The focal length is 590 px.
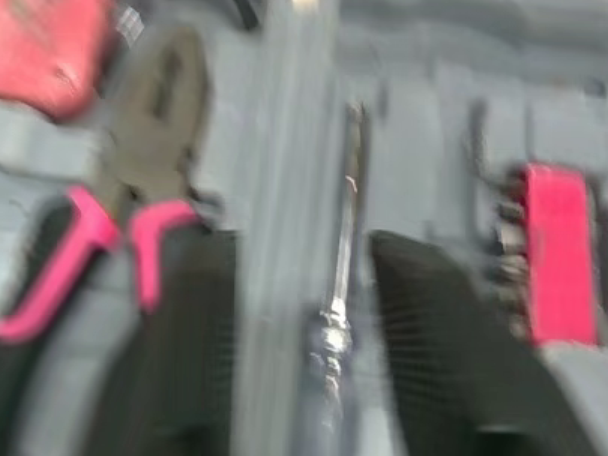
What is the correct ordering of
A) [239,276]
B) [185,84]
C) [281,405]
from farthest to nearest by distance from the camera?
1. [185,84]
2. [281,405]
3. [239,276]

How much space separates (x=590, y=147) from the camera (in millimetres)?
173

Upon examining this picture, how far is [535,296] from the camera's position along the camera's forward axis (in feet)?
0.506

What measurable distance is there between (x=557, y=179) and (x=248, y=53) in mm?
96

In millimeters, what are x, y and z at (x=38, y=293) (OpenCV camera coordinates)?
(-68, 17, 146)

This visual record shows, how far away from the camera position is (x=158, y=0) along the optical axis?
18.6 centimetres

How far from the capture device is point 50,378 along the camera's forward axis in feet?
0.468

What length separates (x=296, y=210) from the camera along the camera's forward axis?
0.520ft

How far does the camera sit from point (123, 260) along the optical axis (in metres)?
0.153

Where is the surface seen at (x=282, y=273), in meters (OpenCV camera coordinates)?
(-0.005, 0.012, 0.152)

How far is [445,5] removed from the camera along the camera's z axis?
7.33 inches

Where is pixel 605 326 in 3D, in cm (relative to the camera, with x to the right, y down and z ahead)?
(7.6, 2.5, 15.7)

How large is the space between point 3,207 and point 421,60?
0.429 ft

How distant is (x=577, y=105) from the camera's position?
0.179m

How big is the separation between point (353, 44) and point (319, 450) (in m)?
0.117

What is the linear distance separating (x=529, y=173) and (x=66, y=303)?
128 mm

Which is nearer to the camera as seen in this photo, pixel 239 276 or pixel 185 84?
pixel 239 276

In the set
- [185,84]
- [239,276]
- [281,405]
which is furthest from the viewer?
[185,84]

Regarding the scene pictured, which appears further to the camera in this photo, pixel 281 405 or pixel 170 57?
pixel 170 57

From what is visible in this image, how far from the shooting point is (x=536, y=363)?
69 mm

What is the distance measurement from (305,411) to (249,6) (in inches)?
4.84

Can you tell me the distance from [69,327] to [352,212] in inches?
3.15
